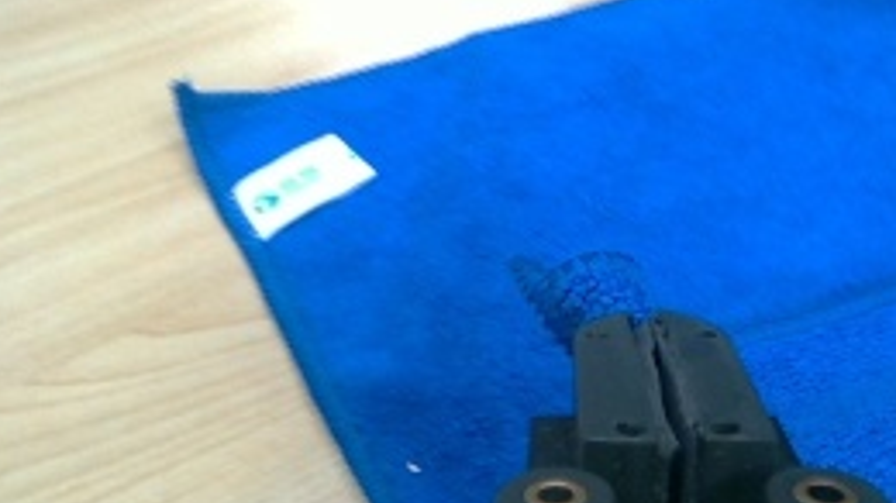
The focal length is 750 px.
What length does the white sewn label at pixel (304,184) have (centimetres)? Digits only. 3.5
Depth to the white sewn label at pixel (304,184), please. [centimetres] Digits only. 20.6
